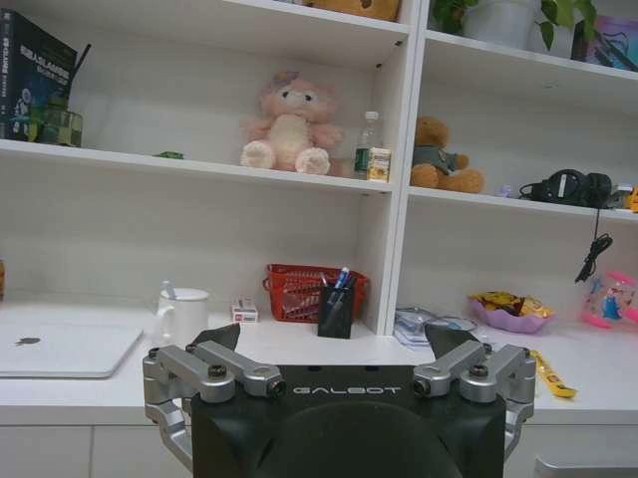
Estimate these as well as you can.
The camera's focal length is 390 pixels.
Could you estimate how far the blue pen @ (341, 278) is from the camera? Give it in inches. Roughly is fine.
~35 in

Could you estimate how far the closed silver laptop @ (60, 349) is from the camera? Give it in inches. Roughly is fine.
~24 in

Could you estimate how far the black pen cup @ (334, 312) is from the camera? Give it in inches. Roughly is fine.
~33 in

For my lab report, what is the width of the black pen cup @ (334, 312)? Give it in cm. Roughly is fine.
~7 cm

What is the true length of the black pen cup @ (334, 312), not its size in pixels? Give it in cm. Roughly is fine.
~11 cm

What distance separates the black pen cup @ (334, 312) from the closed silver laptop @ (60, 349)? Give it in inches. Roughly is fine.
~20 in

